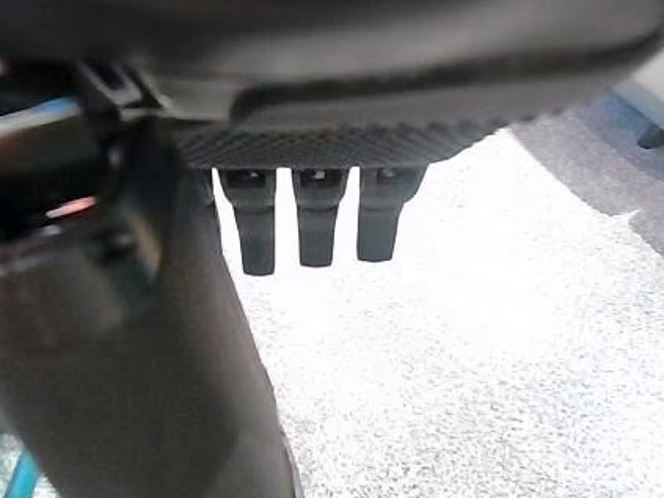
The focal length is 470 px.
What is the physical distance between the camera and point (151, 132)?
2.42 inches

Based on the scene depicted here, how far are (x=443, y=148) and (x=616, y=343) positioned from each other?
0.563 m

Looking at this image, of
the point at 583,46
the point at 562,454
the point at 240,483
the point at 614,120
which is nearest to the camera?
the point at 583,46

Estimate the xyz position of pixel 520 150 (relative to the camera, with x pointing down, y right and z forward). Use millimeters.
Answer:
(-138, 266, 737)

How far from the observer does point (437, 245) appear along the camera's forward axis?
0.618 meters

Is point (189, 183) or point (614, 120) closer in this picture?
point (189, 183)

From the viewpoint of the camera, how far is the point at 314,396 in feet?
1.585

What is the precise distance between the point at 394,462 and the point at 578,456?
0.568 ft

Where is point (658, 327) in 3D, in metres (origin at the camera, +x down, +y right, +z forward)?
(0.088, 0.353, 0.558)

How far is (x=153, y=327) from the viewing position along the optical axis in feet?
0.202

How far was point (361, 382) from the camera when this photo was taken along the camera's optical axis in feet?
1.627

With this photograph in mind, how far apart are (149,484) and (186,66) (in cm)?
6.1

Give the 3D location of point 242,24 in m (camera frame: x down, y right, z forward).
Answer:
(-0.022, -0.009, 0.049)

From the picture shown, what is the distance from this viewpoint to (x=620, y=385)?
0.511 metres

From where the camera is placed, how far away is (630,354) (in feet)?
1.758

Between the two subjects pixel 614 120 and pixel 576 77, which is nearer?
pixel 576 77

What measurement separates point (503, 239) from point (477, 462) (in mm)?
288

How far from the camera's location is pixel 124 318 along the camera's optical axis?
5.9 centimetres

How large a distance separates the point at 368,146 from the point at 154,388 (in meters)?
0.048

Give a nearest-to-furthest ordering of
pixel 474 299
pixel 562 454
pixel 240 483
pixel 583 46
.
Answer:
pixel 583 46, pixel 240 483, pixel 562 454, pixel 474 299

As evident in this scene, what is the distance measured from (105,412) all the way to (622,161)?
0.810 metres

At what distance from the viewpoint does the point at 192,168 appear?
0.069 meters

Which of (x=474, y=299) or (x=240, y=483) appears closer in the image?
(x=240, y=483)
